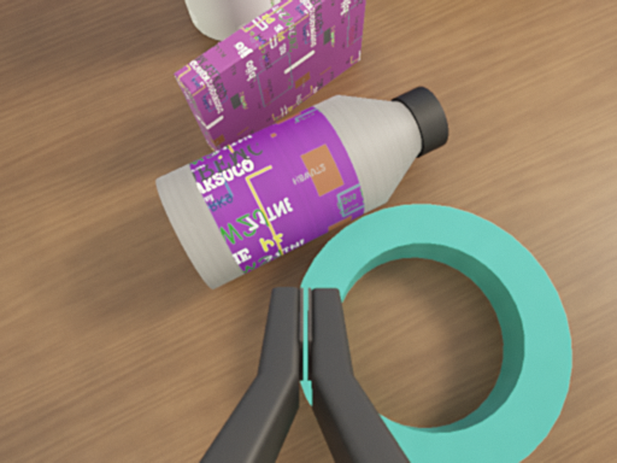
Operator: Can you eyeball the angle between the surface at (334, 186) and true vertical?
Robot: 48°.
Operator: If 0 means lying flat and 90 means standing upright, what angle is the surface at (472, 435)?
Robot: 1°.
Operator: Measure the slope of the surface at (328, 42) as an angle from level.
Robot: 90°.
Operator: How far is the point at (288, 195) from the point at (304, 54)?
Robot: 0.080 meters.
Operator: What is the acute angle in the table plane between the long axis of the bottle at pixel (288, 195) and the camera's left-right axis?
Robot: 27°.
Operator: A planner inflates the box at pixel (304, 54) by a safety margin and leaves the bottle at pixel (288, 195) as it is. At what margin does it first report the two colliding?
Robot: 0.014 meters.
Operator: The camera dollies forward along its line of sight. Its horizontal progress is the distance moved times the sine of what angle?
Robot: 19°.
